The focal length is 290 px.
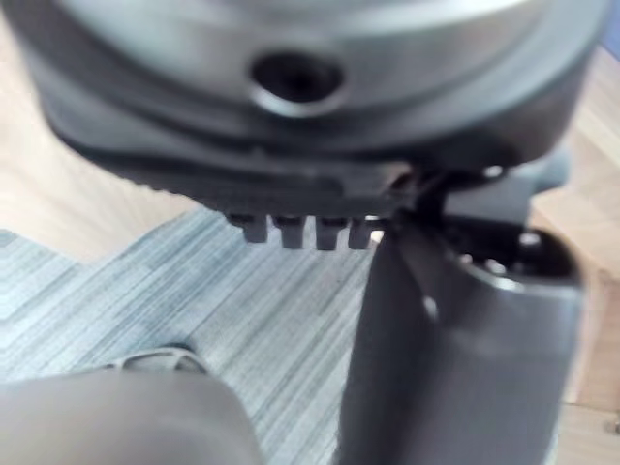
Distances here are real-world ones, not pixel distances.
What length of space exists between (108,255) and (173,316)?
0.17 metres

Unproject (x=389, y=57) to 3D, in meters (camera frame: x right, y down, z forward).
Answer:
(0.010, -0.027, 0.041)

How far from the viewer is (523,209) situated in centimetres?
5.3

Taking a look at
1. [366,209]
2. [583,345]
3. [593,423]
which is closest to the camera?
[366,209]

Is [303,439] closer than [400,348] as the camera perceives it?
No

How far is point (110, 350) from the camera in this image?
1.665 ft

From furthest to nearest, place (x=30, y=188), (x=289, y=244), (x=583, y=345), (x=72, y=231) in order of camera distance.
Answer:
1. (x=583, y=345)
2. (x=72, y=231)
3. (x=30, y=188)
4. (x=289, y=244)

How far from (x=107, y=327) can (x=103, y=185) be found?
260 millimetres

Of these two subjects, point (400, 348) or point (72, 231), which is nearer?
point (400, 348)

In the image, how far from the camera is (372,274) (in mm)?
70

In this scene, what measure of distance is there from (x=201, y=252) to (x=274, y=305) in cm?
18.3

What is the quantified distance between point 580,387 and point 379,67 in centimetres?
84.4

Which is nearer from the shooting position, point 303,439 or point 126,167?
point 126,167

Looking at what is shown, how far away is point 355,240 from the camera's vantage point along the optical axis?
124 mm

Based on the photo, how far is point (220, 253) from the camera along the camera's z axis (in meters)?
0.59

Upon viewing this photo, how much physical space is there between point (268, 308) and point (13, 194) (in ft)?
1.35

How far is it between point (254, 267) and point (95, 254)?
0.29 metres

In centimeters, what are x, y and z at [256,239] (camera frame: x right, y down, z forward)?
(-3.3, -0.4, 14.4)

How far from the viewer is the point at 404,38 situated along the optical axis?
40 millimetres

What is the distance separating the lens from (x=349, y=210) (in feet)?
0.24

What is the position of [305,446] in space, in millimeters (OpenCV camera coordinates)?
(-34, 391, 571)

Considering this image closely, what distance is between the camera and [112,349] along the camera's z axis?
509 mm

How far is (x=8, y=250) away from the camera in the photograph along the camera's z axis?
1.618ft
